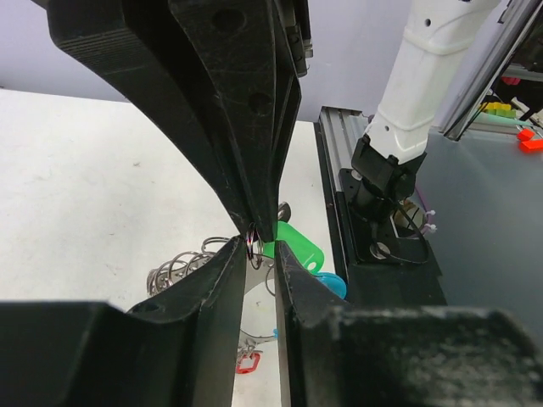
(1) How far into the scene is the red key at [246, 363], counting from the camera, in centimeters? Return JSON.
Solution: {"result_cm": 37.0}
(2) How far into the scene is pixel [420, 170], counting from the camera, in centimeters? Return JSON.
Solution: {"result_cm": 64.9}
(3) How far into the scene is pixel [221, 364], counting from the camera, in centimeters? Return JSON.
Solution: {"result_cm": 8.3}
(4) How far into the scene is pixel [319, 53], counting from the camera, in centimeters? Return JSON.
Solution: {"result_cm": 65.6}
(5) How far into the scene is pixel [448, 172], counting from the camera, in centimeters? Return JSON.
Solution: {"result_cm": 65.6}
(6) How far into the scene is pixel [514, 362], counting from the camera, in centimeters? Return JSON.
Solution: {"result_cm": 3.1}
